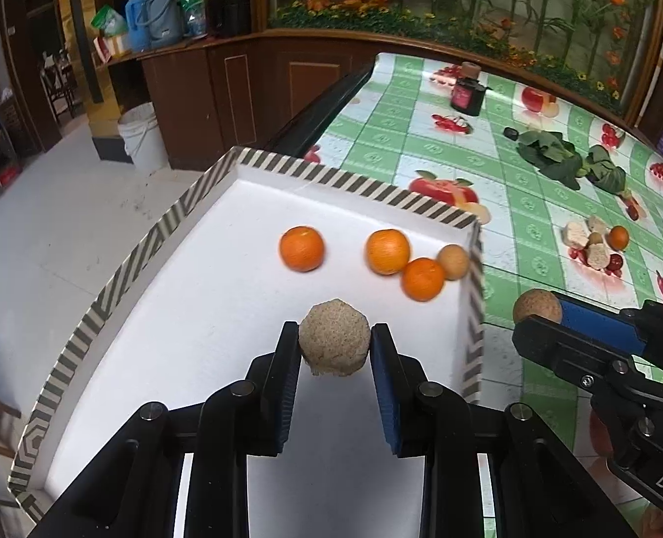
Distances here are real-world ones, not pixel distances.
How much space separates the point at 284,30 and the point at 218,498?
56.72 inches

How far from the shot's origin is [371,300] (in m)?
0.21

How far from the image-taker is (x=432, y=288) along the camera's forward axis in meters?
0.20

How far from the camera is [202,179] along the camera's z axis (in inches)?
8.66

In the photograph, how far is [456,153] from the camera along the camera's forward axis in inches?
13.95

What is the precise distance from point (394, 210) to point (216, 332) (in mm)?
169

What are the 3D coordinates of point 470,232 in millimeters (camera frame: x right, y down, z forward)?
(117, -30, 236)

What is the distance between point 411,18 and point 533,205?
1.15 metres

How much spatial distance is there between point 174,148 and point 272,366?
1.75 meters

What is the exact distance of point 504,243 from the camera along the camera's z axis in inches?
10.31

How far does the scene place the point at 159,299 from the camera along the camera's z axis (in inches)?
7.53

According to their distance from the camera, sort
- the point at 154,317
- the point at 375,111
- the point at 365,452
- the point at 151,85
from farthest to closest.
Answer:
the point at 151,85 → the point at 375,111 → the point at 154,317 → the point at 365,452

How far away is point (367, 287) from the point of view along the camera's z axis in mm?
217

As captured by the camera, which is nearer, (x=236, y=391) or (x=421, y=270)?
(x=236, y=391)

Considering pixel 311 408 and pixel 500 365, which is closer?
pixel 311 408

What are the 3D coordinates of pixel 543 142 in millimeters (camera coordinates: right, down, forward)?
(317, -186, 343)

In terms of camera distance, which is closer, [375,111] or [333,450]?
[333,450]

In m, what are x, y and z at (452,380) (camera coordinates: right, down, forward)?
(0.078, 0.073, 0.177)

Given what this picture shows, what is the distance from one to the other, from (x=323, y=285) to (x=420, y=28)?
128.9cm

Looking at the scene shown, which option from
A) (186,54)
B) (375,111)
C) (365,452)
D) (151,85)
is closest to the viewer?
(365,452)

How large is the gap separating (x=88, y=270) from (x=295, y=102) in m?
1.29

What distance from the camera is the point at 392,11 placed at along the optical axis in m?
0.91

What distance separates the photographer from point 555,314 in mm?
103
